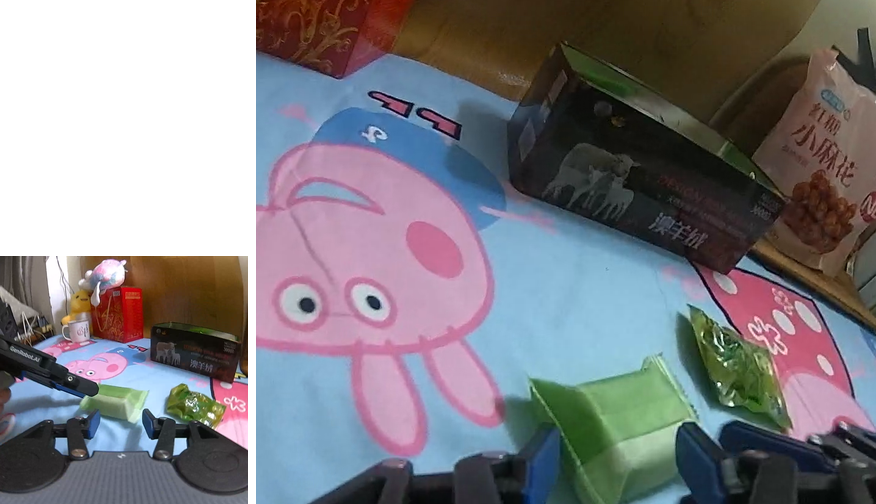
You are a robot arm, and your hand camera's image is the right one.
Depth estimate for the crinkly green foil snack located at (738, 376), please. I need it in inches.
9.5
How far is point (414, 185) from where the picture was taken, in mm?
241
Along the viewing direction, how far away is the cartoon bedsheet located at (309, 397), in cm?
12.9
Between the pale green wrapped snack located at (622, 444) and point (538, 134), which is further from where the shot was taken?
point (538, 134)
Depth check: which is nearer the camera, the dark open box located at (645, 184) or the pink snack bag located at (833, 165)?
dark open box
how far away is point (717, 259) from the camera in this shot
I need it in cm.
35.5
